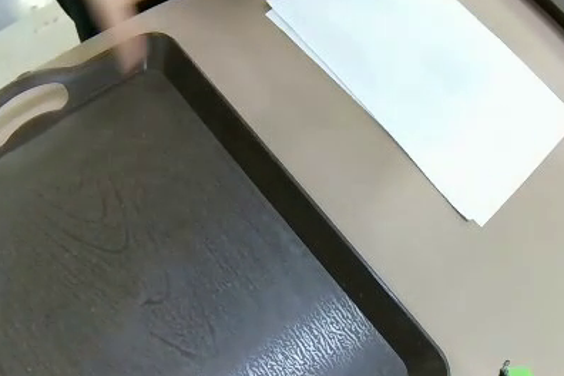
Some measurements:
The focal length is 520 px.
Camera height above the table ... 37.3 cm.
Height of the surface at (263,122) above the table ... 0.0 cm.
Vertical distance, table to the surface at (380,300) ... 2.0 cm.
